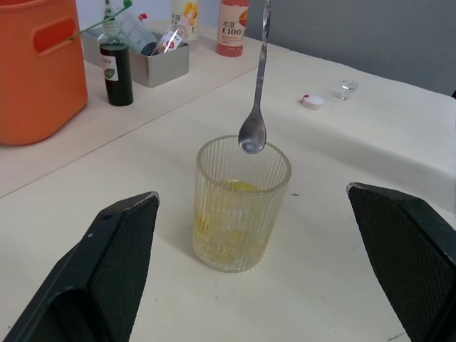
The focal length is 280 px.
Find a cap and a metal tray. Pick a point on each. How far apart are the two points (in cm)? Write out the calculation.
Cap: at (311, 100), depth ≈ 49.3 cm
Metal tray: at (154, 63), depth ≈ 46.6 cm
Gap in the image plane ≈ 27.5 cm
Depth gap = 49.3 - 46.6 = 2.7 cm
Straight-line distance = sqrt(gap in the image plane^2 + depth gap^2) = sqrt(27.5^2 + 2.7^2) = 27.6 cm
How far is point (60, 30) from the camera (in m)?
0.32
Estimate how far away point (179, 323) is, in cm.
20.2
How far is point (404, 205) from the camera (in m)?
0.07
